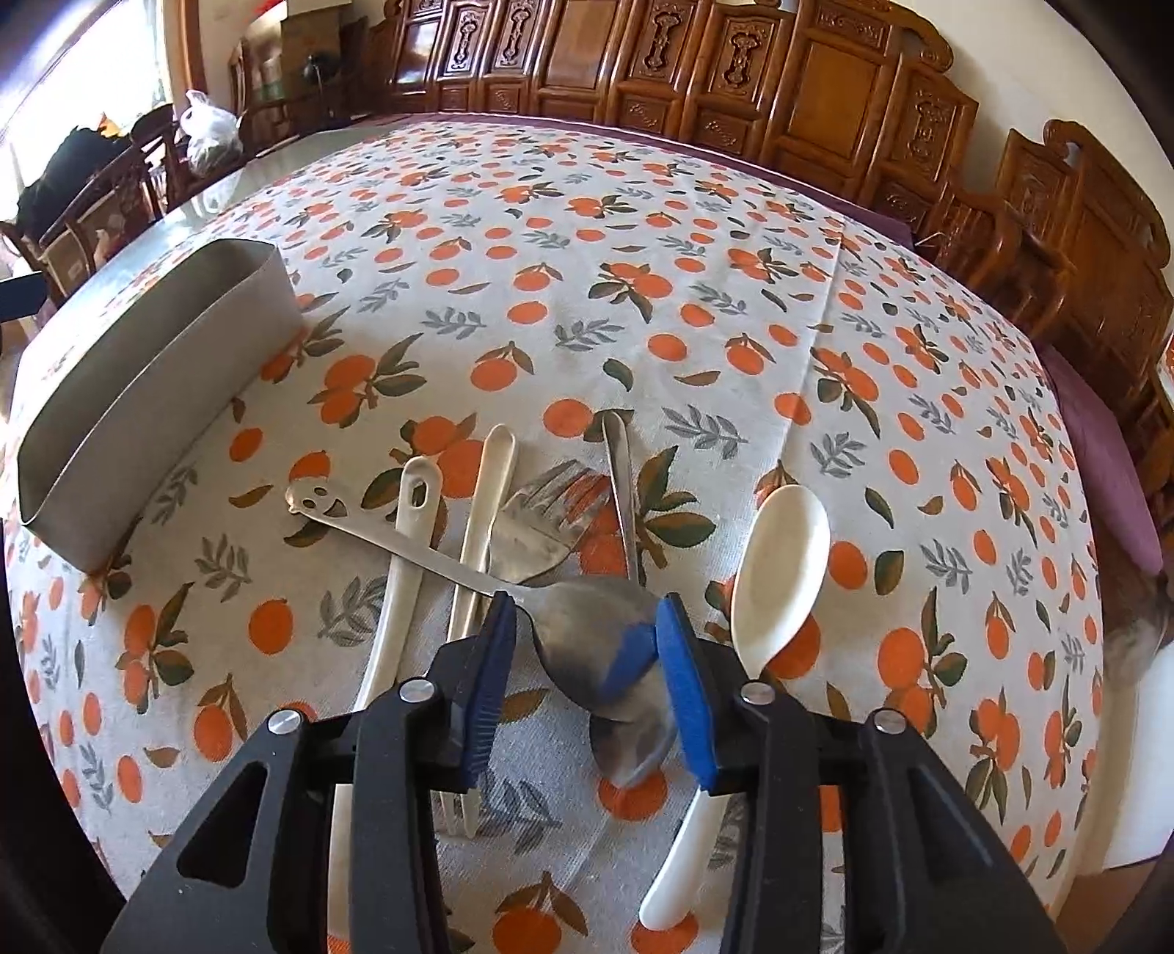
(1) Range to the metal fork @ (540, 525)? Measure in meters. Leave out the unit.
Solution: 0.154
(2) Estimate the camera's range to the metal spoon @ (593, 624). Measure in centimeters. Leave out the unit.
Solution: 13.0
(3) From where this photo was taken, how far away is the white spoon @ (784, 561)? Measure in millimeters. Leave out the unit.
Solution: 147
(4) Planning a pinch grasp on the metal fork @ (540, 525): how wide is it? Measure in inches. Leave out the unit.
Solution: 1.1
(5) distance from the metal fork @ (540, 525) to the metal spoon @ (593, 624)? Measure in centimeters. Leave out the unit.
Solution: 4.1
